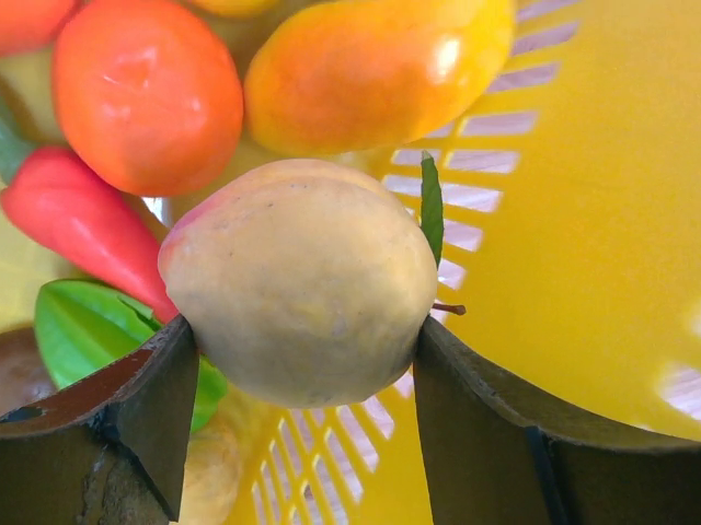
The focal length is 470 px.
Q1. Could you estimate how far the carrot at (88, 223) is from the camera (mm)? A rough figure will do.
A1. 195 mm

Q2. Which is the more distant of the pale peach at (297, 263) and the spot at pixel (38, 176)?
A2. the spot at pixel (38, 176)

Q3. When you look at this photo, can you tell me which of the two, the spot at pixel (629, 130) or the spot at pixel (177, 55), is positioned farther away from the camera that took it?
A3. the spot at pixel (177, 55)

